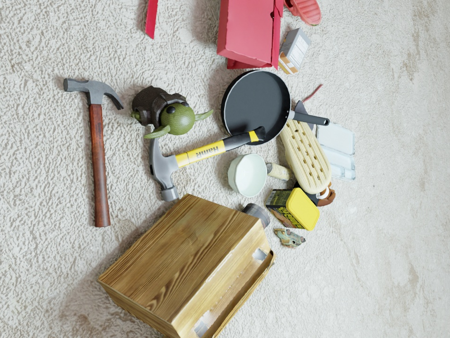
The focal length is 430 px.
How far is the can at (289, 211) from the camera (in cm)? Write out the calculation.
Edge pixels: (273, 189), (313, 229)
Physical size across the line of sight ≈ 16.2 cm
Apparent size = √((313 − 273)² + (229 − 189)²) = 57 px
Depth = focal length × physical size ÷ apparent size = 430 × 16.2 ÷ 57 = 122.2 cm
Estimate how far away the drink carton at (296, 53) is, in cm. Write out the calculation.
Edge pixels: (302, 29), (284, 71)
Physical size across the line of sight ≈ 13.8 cm
Apparent size = √((302 − 284)² + (71 − 29)²) = 46 px
Depth = focal length × physical size ÷ apparent size = 430 × 13.8 ÷ 46 = 129.0 cm
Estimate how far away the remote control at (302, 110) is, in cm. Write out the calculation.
Edge pixels: (297, 101), (312, 131)
Physical size across the line of sight ≈ 10.2 cm
Apparent size = √((312 − 297)² + (131 − 101)²) = 34 px
Depth = focal length × physical size ÷ apparent size = 430 × 10.2 ÷ 34 = 129.0 cm
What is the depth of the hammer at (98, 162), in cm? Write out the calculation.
Edge pixels: (71, 78), (105, 227)
Physical size across the line of sight ≈ 31.3 cm
Apparent size = √((105 − 71)² + (227 − 78)²) = 153 px
Depth = focal length × physical size ÷ apparent size = 430 × 31.3 ÷ 153 = 88.0 cm
